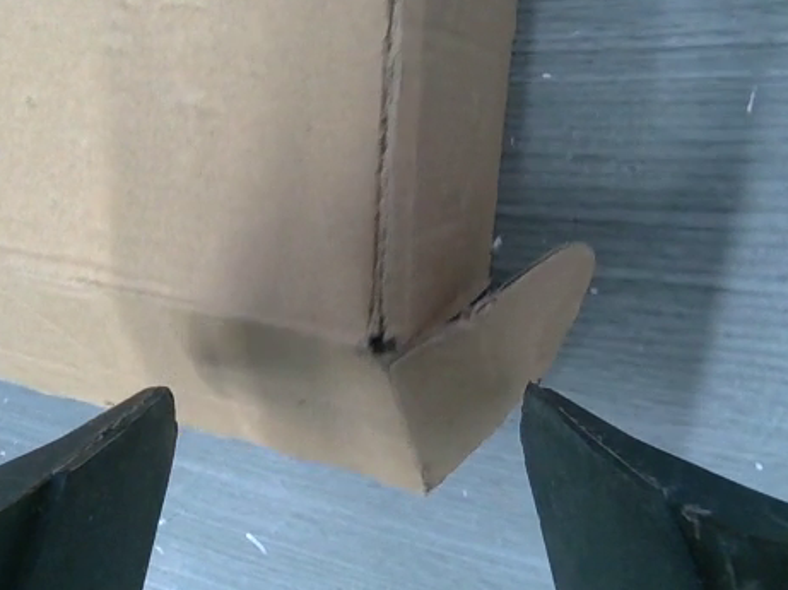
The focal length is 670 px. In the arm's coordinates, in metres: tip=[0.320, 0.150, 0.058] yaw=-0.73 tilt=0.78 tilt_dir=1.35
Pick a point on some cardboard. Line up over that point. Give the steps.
Cardboard: at (176, 142)
Where the gripper would land: (341, 397)
Error right in the picture ≈ -0.023 m
Error up in the picture ≈ 0.054 m
Picture right, in the arm's axes = (cos(yaw), sin(yaw)) = (cos(-0.73), sin(-0.73)) = (0.745, -0.667)
Picture up, in the arm's axes = (-sin(yaw), cos(yaw)) = (0.667, 0.745)
Move = error right × picture right + error up × picture up = -0.023 × (0.745, -0.667) + 0.054 × (0.667, 0.745) = (0.019, 0.056) m
New position = tip + move = (0.320, 0.150) + (0.019, 0.056) = (0.339, 0.206) m
Distance to move = √(0.019² + 0.056²) = 0.059 m
Lined up already (within 0.02 m)? 0.059 ≥ 0.02, so no
